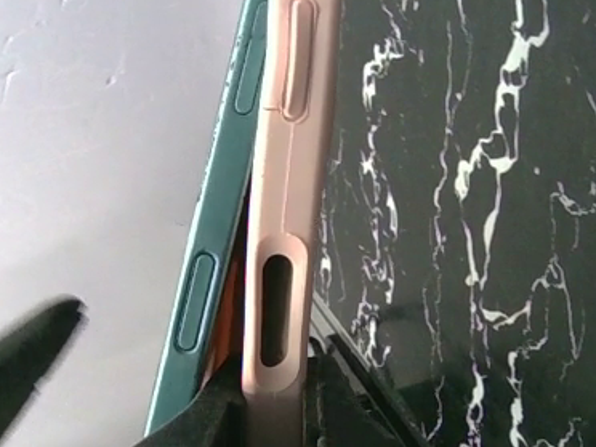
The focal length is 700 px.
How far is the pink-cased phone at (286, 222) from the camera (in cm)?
11.3
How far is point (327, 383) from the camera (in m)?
0.12
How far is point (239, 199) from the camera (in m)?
0.12
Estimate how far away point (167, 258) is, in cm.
70.8
